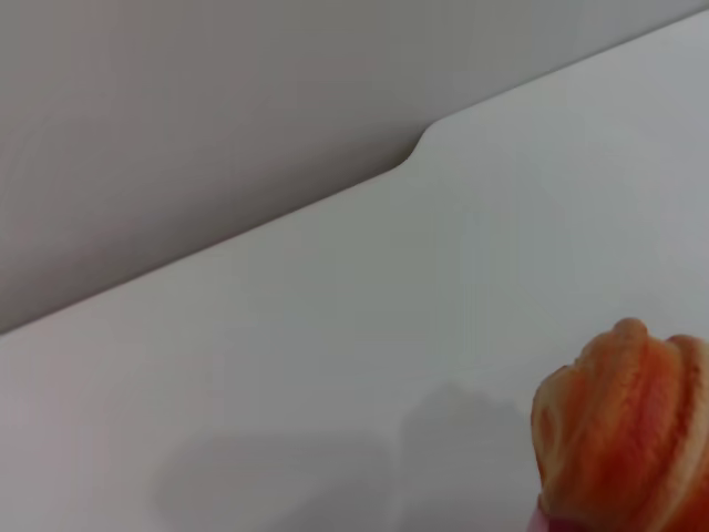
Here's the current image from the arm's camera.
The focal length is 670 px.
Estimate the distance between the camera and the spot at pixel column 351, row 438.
313 millimetres
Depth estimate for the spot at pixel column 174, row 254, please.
407 millimetres
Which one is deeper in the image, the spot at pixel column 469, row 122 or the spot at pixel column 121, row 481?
the spot at pixel column 469, row 122
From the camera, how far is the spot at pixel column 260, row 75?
346 millimetres
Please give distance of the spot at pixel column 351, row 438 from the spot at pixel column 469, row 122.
249 millimetres
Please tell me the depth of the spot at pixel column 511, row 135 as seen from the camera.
458 millimetres
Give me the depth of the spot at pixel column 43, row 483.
294 millimetres
